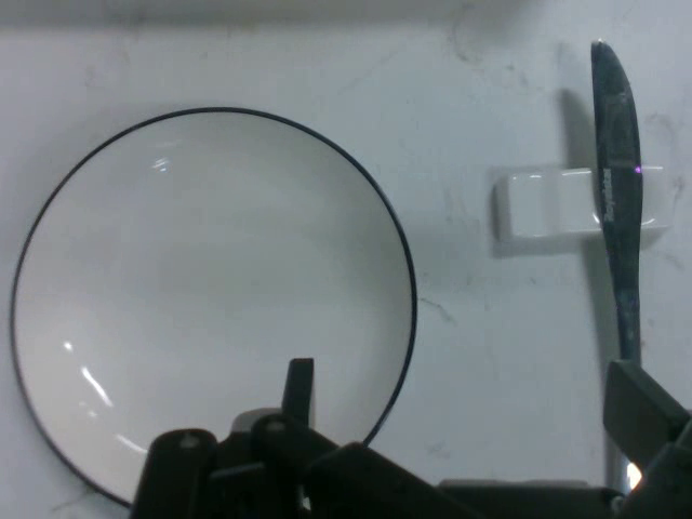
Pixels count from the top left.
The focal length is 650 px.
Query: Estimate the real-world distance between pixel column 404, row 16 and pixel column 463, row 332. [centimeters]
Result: I get 15.6 cm.
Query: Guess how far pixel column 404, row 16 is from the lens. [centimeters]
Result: 32.1 cm from the camera.
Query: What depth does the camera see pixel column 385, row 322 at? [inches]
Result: 11.8 in, roughly.
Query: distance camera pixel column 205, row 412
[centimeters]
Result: 30.0 cm.
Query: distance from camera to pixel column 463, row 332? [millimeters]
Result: I'd estimate 300 mm.
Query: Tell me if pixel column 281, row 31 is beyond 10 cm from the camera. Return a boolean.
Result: True
